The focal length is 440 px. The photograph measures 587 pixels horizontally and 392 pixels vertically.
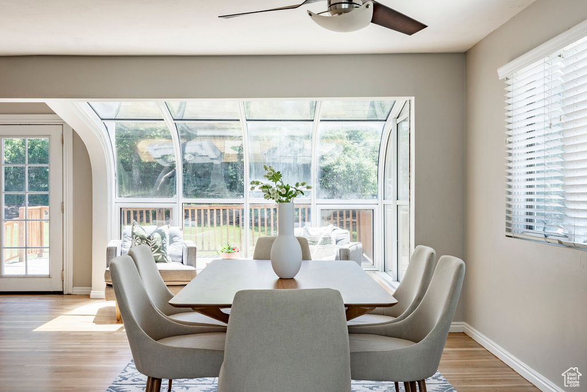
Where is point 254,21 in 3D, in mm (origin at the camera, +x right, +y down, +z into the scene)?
(-270, -1218, 3061)

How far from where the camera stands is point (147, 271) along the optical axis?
99.0 inches

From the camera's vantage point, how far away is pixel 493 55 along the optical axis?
3.33 m

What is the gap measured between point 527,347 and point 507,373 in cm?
24

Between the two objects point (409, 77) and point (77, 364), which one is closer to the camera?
point (77, 364)

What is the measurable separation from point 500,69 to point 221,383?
284 cm

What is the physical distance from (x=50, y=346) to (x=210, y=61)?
2717 mm

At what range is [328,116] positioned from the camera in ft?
18.0

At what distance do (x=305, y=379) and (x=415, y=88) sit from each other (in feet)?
9.96

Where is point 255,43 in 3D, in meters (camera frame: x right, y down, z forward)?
(-0.31, -1.23, 3.55)

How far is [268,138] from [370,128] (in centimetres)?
131

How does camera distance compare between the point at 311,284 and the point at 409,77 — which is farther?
the point at 409,77

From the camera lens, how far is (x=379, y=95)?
3.87 m

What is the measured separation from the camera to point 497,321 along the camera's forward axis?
3271 millimetres

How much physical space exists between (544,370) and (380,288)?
134 cm

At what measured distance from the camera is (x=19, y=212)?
5445 mm

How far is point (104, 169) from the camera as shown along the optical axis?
5293 millimetres

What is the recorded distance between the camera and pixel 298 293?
4.65ft

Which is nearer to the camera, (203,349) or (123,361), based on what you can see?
(203,349)

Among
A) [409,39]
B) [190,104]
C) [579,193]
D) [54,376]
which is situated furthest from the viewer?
[190,104]

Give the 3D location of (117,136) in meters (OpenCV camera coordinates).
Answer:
(-2.23, -0.75, 5.53)

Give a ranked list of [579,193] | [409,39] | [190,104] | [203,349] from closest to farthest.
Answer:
[203,349]
[579,193]
[409,39]
[190,104]

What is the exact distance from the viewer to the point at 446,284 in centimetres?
203
